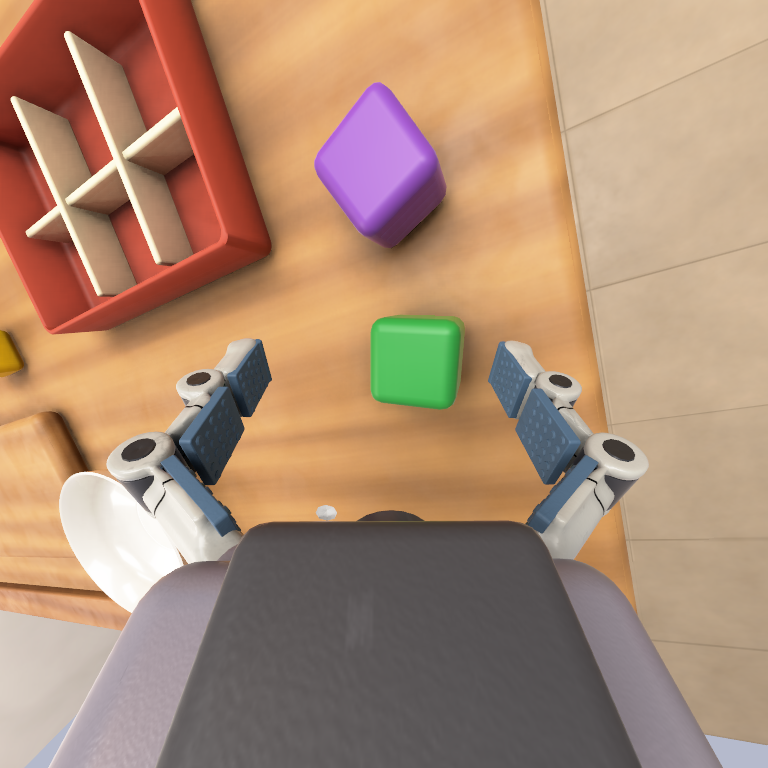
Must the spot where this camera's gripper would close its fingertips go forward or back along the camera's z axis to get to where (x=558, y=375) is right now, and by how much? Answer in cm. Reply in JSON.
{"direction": "back", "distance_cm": 2.9}

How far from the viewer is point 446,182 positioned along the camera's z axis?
174 millimetres

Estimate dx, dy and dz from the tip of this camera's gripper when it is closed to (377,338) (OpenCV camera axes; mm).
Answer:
(-2, -13, 20)

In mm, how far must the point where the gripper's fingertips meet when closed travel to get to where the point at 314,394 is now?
117

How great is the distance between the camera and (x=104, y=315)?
0.245 meters

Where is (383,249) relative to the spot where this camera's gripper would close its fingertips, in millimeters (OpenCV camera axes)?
(1, -77, 55)

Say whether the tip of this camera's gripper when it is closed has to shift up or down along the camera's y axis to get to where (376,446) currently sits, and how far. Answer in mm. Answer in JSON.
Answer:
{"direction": "down", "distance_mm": 61}

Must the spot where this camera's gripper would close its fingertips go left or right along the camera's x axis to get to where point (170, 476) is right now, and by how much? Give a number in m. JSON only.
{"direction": "left", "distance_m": 0.053}

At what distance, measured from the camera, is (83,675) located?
1.378 meters

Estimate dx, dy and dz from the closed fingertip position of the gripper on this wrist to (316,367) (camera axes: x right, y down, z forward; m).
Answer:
(-0.052, -0.002, 0.094)

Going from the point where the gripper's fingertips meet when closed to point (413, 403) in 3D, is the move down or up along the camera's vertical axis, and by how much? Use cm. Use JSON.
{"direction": "down", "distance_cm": 2.2}

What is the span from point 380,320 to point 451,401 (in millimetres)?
58

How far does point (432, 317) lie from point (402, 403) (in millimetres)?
51

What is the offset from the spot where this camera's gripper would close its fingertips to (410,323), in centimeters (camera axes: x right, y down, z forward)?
(1.5, -2.0, 1.5)

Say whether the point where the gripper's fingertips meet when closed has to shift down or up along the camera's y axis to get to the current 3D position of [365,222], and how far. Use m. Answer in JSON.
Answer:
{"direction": "up", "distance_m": 0.069}

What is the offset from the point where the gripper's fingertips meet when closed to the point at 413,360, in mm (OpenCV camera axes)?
(17, -1, 17)

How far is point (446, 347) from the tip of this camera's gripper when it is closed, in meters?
0.035

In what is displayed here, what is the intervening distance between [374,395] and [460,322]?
0.214 ft

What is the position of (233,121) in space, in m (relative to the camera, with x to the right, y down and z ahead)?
(-0.104, -0.181, 0.204)

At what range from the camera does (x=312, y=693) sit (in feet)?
0.067
